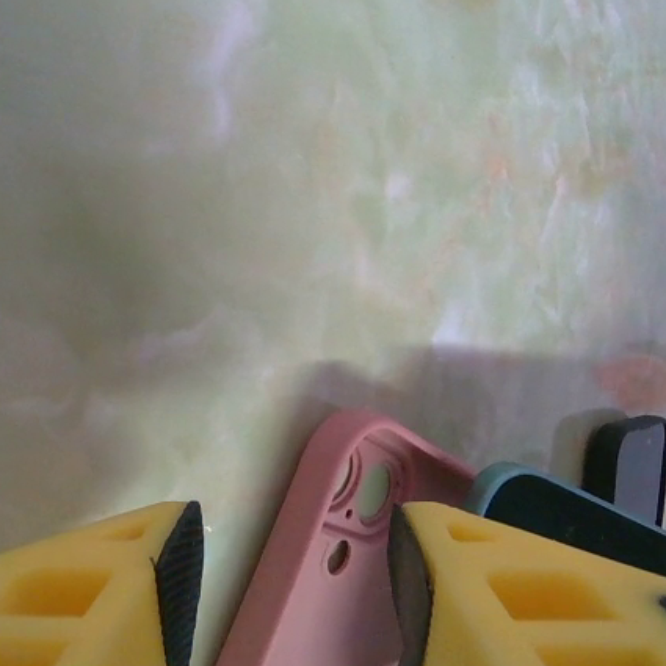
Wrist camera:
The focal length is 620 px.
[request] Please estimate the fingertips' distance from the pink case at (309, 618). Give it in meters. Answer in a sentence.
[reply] It measures 0.055 meters.
